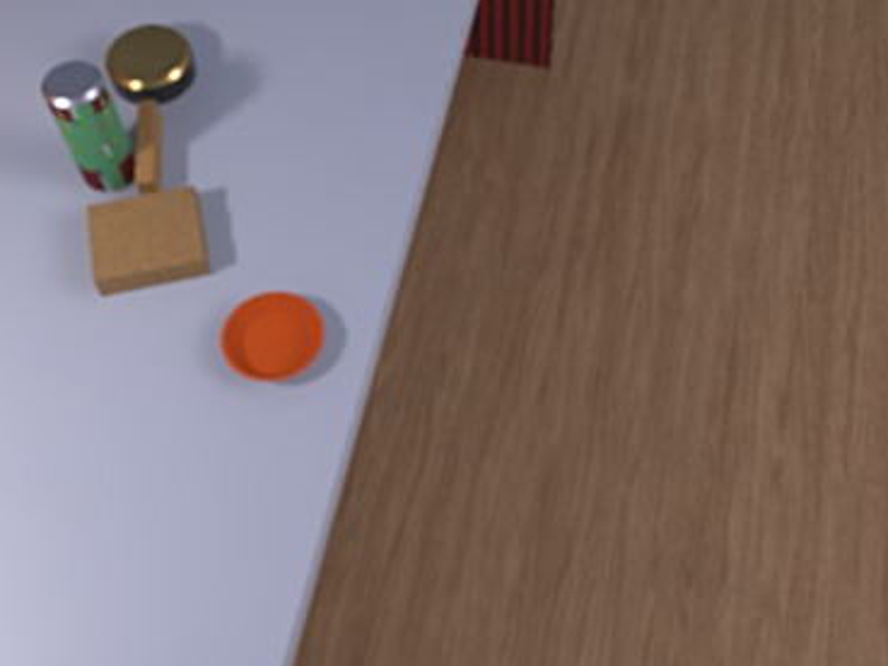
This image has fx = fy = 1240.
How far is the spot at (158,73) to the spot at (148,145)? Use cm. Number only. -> 8.8
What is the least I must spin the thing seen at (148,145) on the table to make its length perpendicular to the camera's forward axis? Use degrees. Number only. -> 84
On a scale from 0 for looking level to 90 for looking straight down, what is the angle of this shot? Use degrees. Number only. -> 61
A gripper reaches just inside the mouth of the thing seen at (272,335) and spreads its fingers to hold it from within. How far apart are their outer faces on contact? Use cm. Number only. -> 8.2
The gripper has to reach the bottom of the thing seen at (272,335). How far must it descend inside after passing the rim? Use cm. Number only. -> 1.4
